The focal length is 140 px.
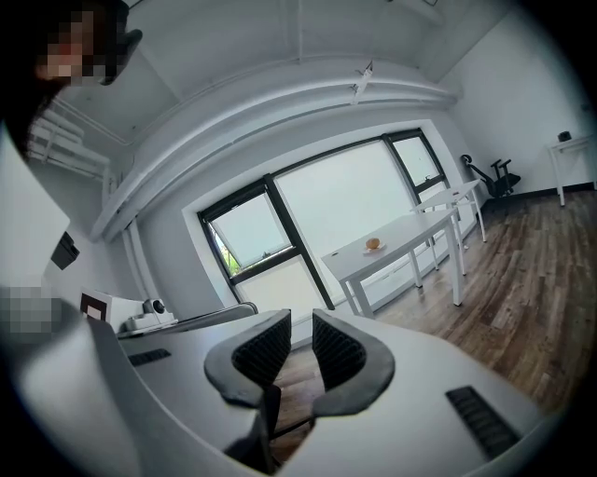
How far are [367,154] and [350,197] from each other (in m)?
0.569

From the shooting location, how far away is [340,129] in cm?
106.1

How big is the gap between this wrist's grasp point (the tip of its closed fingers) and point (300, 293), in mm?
1396

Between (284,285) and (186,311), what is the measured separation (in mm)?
1088

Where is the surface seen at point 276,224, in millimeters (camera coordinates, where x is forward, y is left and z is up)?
(1366, 221, 127)

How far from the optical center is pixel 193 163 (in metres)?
0.957

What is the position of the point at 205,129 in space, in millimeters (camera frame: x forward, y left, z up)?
(746, 666, 772)

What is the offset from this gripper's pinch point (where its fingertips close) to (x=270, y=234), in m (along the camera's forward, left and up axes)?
(1.263, 0.270, 0.088)

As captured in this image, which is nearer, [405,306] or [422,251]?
[405,306]

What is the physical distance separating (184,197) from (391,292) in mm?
2204

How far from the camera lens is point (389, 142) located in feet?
4.145

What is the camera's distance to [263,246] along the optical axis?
1377 mm

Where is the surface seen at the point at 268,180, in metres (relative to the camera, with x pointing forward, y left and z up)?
(1.306, 0.303, 0.566)

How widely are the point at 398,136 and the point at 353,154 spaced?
701 millimetres

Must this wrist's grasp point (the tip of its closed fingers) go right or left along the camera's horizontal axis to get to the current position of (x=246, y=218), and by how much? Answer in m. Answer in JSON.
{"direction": "left", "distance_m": 0.520}

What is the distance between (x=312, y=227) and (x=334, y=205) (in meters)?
0.310

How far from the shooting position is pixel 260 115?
854 mm

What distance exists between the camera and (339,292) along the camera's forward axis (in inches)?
55.77

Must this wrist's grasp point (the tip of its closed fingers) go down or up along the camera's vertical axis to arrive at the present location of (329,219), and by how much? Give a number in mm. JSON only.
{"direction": "up", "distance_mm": 235}

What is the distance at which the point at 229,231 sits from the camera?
1.370 meters

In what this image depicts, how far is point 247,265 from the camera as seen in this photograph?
139.2cm

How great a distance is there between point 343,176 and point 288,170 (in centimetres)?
56.0

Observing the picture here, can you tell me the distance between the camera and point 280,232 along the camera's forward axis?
137.0 centimetres
